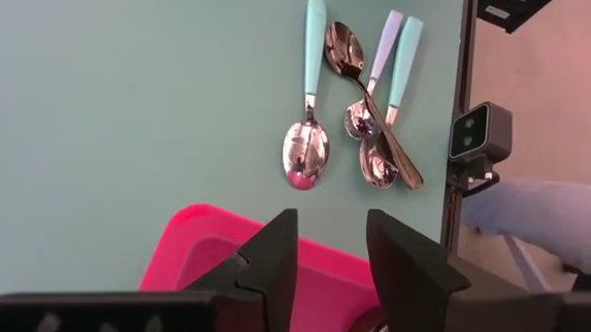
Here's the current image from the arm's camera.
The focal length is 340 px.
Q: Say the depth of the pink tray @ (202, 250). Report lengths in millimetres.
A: 243 mm.
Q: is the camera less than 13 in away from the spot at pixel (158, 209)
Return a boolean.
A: True
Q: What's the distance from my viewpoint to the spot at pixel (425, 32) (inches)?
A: 13.9 in.
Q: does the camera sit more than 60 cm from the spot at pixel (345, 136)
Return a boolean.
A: False
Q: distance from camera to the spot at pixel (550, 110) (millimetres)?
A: 1454 mm.
